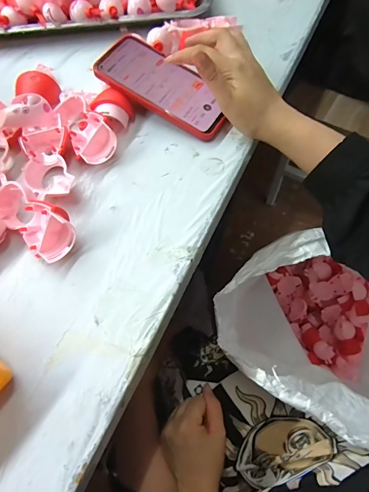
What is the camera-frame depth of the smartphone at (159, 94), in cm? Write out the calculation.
Edges: (106, 50), (224, 123)
Real size parallel to the image plane: about 16.4 cm
Apparent size = sqrt((224 - 106)^2 + (123 - 50)^2) = 139 px
Focal length: about 330 px
Distance = focal length * real size / apparent size = 330 * 16.4 / 139 = 38.9 cm
